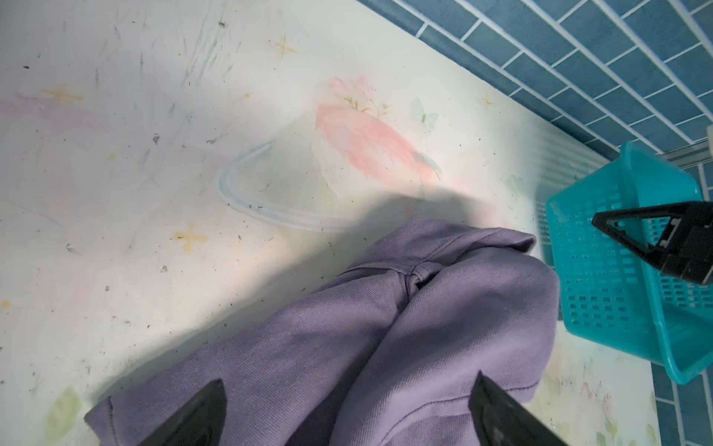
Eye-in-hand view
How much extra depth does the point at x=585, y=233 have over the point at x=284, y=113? 92 mm.
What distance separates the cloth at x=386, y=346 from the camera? 183 mm.
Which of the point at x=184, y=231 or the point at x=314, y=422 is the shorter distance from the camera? The point at x=314, y=422.
